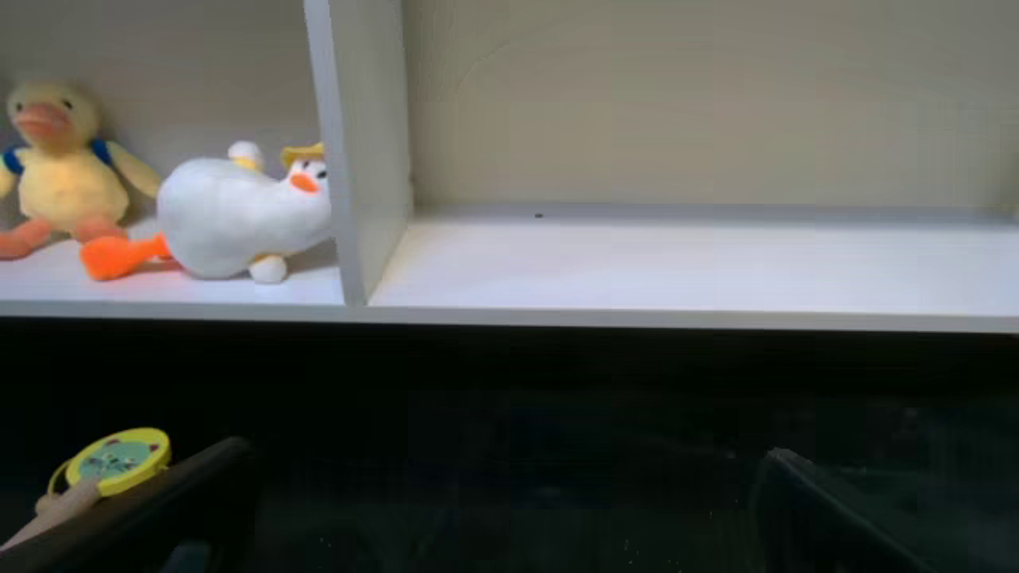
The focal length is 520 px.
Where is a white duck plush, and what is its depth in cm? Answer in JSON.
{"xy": [239, 215], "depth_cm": 30.0}
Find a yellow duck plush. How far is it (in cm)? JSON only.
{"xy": [64, 152], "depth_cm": 36.8}
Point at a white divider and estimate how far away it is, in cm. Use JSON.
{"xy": [359, 144], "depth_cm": 29.3}
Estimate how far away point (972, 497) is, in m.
0.288
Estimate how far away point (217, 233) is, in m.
0.303
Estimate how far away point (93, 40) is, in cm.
38.8
